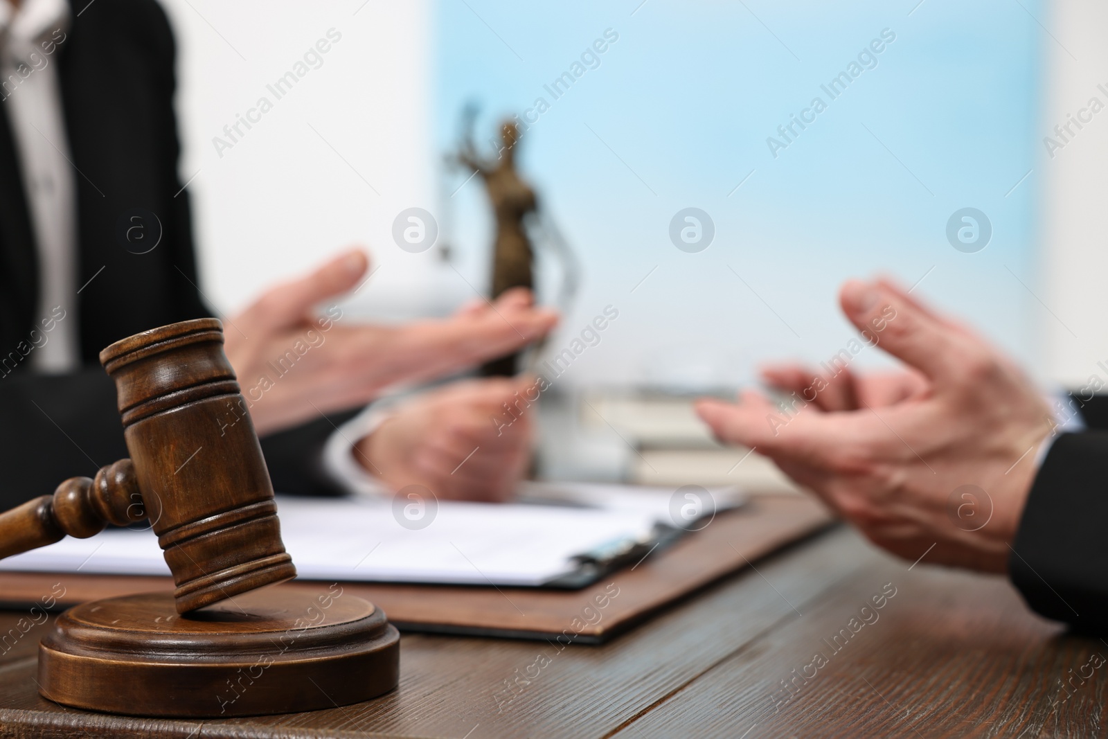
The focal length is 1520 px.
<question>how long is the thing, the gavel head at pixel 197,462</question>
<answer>Approximately 8.7 centimetres</answer>
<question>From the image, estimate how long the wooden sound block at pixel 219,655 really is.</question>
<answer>Approximately 11.1 centimetres</answer>
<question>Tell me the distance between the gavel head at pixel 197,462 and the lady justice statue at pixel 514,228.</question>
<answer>Approximately 76.7 centimetres</answer>
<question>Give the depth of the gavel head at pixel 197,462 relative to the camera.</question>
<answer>Approximately 47.9 centimetres</answer>
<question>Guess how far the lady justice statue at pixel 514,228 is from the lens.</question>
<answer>Approximately 122.9 centimetres</answer>
